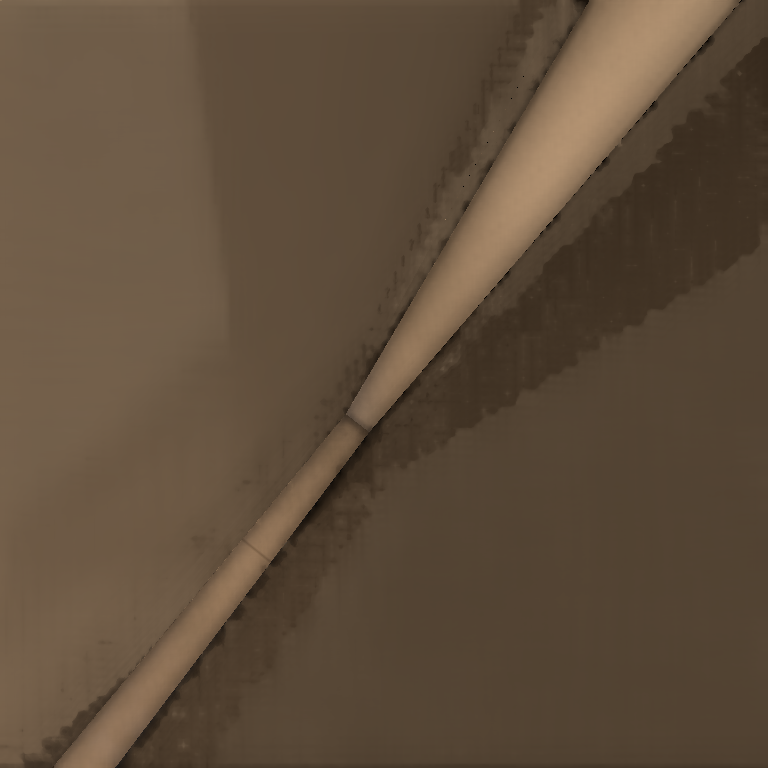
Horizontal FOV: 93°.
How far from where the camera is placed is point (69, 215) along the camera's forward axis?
2.28 inches

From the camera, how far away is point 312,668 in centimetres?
7.6

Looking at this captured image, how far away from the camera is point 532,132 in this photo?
32.3 cm

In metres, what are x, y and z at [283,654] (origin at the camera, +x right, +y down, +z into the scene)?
(-0.029, 0.079, 0.107)

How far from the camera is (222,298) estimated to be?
0.362 feet

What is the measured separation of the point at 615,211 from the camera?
0.400 feet

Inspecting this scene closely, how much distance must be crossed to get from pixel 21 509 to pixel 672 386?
14.2 cm

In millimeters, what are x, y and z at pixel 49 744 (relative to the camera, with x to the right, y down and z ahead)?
(-366, 394, 398)

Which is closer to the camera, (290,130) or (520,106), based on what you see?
(290,130)

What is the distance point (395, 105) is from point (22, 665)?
28.9 cm

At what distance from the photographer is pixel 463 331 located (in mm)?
390

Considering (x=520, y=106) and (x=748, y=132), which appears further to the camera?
(x=520, y=106)

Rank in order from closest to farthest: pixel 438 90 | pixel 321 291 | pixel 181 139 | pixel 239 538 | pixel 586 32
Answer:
pixel 181 139
pixel 438 90
pixel 321 291
pixel 586 32
pixel 239 538

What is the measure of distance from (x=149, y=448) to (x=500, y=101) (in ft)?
0.90

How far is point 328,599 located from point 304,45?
13.4 centimetres

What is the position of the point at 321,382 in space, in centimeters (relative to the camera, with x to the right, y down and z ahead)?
(-6.0, -0.1, 35.0)

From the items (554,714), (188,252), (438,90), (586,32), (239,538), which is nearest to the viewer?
(554,714)

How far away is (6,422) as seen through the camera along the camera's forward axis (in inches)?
2.90

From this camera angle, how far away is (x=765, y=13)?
0.13 m

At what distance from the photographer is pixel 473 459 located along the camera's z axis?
7.6 centimetres

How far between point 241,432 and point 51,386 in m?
0.15

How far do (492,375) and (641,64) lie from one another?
0.31 meters

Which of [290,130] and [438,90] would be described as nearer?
[290,130]
